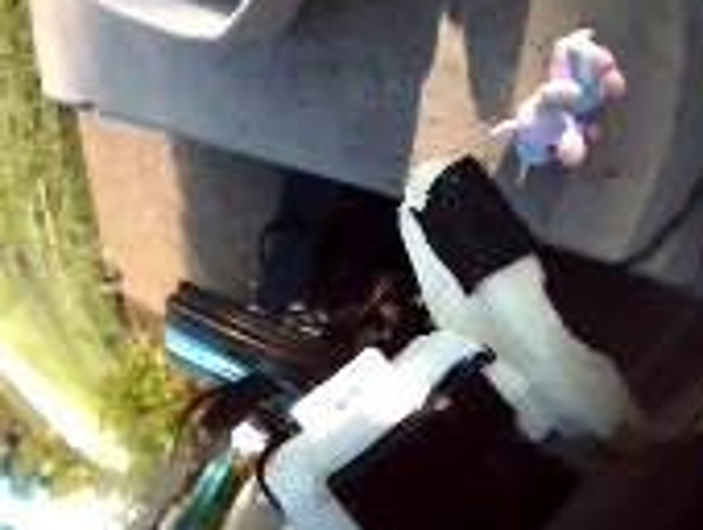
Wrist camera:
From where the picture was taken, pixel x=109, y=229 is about 1394 mm away.
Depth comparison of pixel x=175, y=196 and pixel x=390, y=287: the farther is pixel x=175, y=196.
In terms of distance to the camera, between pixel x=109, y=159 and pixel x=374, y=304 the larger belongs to pixel x=109, y=159.
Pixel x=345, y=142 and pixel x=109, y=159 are 1304 mm apart.
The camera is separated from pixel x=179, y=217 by 1236 mm.
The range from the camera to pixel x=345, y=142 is 391 mm.
